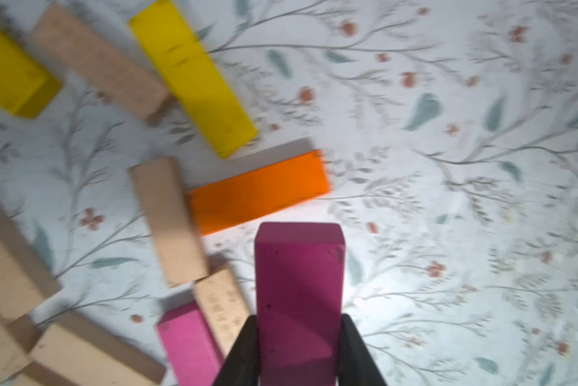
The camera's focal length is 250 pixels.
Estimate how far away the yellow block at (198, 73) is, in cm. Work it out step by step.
True size ≈ 2.9 cm
Opposite edges: (172, 91), (213, 64)
Size in the image = √((213 - 172)² + (91 - 64)²) = 49 px
Depth = focal length · true size / size in the image = 250 · 2.9 / 49 = 14.8 cm
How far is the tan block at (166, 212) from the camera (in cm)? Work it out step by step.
True size ≈ 7.3 cm
Opposite edges: (150, 161), (189, 281)
Size in the image = √((189 - 150)² + (281 - 161)²) = 126 px
Depth = focal length · true size / size in the image = 250 · 7.3 / 126 = 14.5 cm
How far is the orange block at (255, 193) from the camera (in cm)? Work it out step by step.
True size ≈ 8.7 cm
Opposite edges: (192, 214), (325, 172)
Size in the image = √((325 - 192)² + (214 - 172)²) = 139 px
Depth = focal length · true size / size in the image = 250 · 8.7 / 139 = 15.6 cm
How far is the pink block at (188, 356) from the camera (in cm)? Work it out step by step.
True size ≈ 3.0 cm
Opposite edges: (171, 364), (216, 344)
Size in the image = √((216 - 171)² + (364 - 344)²) = 49 px
Depth = focal length · true size / size in the image = 250 · 3.0 / 49 = 15.3 cm
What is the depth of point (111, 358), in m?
0.154
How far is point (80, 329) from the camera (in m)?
0.155
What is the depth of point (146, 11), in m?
0.143
